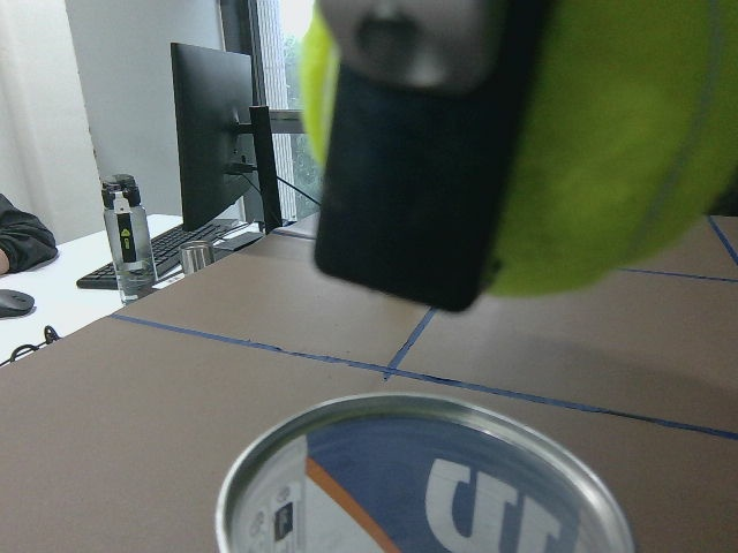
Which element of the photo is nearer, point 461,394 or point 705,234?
point 461,394

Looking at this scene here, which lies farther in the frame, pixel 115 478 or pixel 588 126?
pixel 115 478

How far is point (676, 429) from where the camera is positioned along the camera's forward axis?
1.494 feet

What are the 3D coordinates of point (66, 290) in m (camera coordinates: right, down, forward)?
(-0.612, 0.023, 1.081)

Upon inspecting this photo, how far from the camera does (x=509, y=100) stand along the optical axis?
0.064m

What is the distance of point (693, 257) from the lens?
862 millimetres

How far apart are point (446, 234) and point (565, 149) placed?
0.77 inches

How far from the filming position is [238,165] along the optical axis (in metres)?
1.185

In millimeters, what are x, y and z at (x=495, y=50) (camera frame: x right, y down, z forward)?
(14, -26, 60)

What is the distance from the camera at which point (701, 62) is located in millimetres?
74

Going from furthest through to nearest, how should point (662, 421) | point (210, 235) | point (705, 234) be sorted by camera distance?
point (210, 235), point (705, 234), point (662, 421)

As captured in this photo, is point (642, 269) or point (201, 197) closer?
point (642, 269)

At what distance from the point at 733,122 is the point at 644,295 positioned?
72.1cm

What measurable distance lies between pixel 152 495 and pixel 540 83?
42.3 cm

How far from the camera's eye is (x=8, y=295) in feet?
3.229

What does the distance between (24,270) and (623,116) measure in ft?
4.541

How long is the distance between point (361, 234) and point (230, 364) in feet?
1.763

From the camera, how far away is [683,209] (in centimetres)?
8.5

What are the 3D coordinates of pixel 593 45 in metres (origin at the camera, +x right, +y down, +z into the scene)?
(0.029, -0.031, 0.070)

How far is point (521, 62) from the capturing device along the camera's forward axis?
62 millimetres

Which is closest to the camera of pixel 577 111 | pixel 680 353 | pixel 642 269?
pixel 577 111

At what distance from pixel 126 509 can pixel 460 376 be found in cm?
31.9

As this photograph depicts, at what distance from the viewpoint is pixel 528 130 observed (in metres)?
0.070
